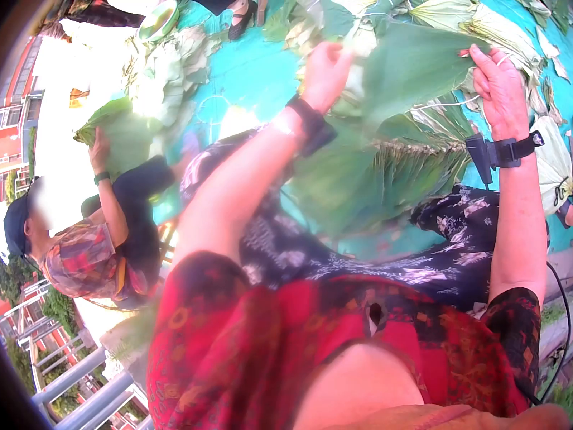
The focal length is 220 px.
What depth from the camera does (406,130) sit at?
1.654 ft

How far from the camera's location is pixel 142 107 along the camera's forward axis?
39.58 inches

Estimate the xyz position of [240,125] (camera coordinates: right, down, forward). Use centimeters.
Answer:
(-19.2, -35.8, 83.1)

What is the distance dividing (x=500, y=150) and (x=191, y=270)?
38.7 centimetres

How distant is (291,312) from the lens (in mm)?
229

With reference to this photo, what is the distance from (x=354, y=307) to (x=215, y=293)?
14.5 centimetres

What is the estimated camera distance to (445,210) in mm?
448

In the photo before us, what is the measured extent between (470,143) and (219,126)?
914mm

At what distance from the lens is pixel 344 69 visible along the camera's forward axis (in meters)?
0.28

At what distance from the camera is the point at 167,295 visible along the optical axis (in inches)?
7.70

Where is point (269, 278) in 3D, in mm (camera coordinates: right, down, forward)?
(-32, 115, 390)

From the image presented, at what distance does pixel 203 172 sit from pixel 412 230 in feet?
2.30

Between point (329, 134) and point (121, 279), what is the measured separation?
0.83 m

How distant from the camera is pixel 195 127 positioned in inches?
36.83

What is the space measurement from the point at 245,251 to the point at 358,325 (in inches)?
9.28

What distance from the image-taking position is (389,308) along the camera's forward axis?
8.42 inches

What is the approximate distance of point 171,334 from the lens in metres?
0.16

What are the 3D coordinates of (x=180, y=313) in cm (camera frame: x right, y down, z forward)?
(-10.2, 9.1, 17.5)
